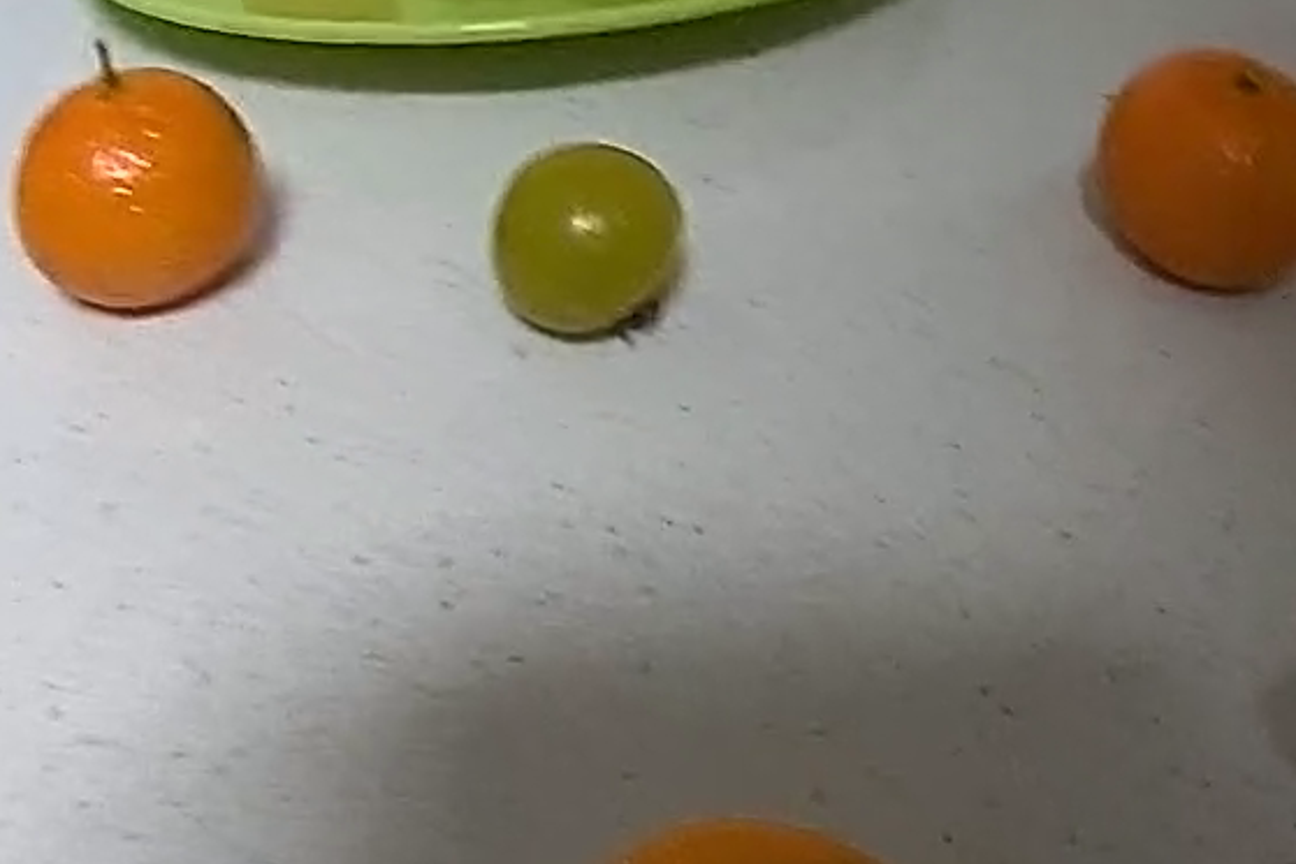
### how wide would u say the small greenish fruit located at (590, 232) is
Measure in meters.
0.028m

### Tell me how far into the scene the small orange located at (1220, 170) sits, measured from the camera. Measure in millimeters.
212mm

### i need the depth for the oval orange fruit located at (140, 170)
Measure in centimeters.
20.0cm

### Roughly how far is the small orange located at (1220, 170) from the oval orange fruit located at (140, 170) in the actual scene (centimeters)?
16.9cm

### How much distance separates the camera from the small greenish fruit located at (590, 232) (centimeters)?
20.3cm

